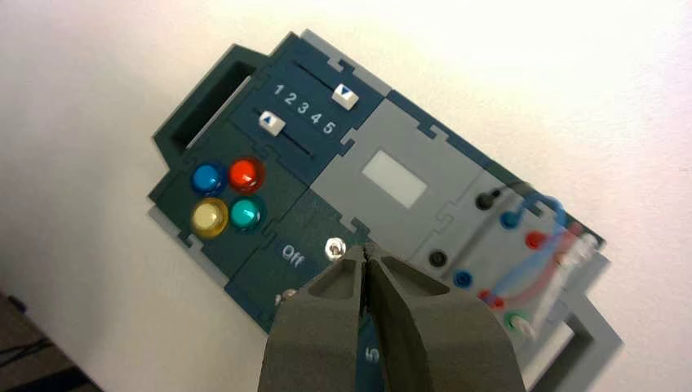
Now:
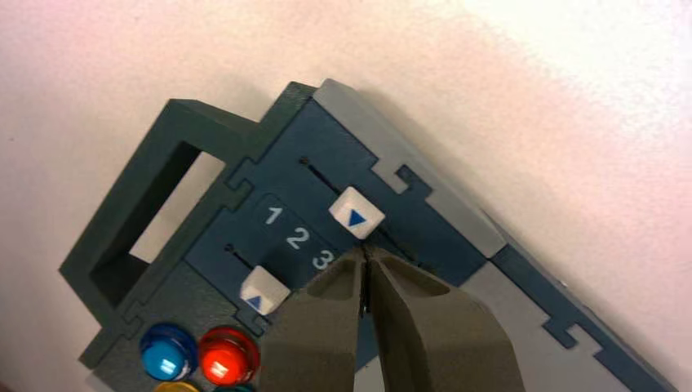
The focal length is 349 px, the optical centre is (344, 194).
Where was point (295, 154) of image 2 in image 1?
[291, 60]
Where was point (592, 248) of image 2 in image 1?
hidden
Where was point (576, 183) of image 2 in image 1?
[453, 114]
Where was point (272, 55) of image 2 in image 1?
hidden
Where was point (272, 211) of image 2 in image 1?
[278, 87]
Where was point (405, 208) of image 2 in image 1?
[343, 78]
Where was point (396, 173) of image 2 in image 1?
[338, 63]
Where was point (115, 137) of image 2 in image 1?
hidden
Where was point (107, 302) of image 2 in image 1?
[177, 152]
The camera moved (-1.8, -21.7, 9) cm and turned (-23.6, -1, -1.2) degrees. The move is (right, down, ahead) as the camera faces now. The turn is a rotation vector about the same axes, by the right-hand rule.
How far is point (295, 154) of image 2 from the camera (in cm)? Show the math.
Same point in image 1: (291, 60)
Lens distortion: small
Corrected for the turn = (291, 60) rotated by (23.6, 1, 1.2) degrees = (287, -151)
Shift in y = -151 − 154 = -305 px
Pixels from centre = -151 − 194 = -345 px
Depth = (focal length × move down − pixels from centre × move ahead) ÷ shift = (349 × (-21.7) − (-345) × 9) ÷ (-305) = (-7573.3 − (-3105)) ÷ (-305) = -4468.3 ÷ (-305) = 14.7 cm
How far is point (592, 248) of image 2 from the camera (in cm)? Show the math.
Same point in image 1: hidden, so can't triangulate
Depth by eye ≈ 22.0 cm
